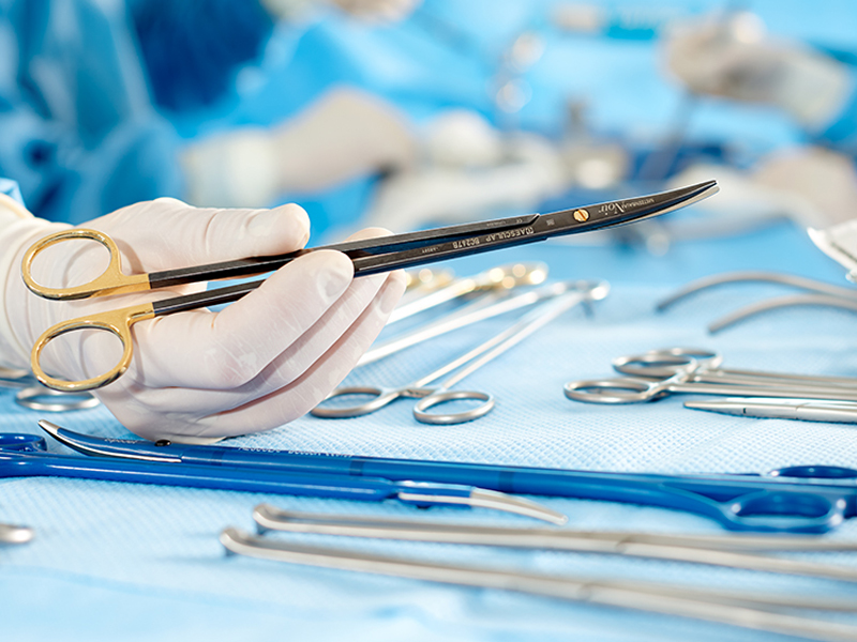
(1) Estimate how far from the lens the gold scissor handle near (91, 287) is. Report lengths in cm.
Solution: 31.8 cm
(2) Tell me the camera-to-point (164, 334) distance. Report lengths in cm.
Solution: 31.6 cm
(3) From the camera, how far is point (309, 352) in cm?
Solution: 32.4 cm
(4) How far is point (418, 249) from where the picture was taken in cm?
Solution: 30.7 cm
